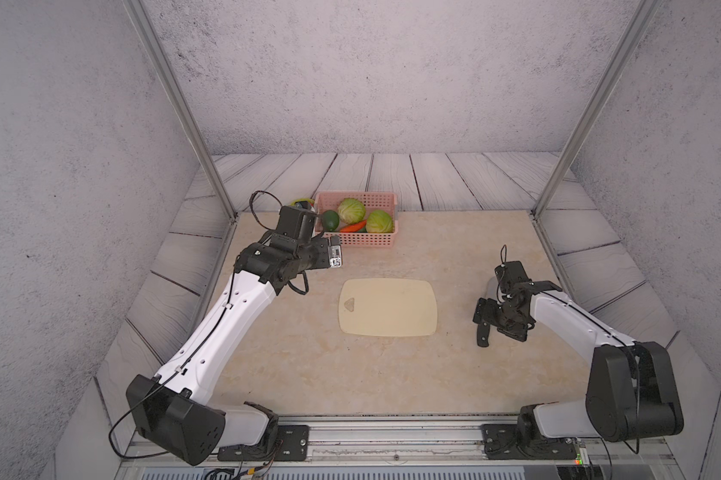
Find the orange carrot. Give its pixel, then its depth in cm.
(354, 227), 117.5 cm
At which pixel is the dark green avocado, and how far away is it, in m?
(328, 219), 1.168 m
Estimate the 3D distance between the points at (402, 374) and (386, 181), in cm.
64.4
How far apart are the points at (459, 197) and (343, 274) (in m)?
0.528
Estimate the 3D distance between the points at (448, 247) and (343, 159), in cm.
47.2
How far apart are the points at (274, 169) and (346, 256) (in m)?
0.392
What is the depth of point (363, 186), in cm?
118.1
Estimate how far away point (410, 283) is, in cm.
103.3
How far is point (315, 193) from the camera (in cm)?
120.3
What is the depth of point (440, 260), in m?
1.095
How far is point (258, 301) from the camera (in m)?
0.482
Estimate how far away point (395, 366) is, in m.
0.861
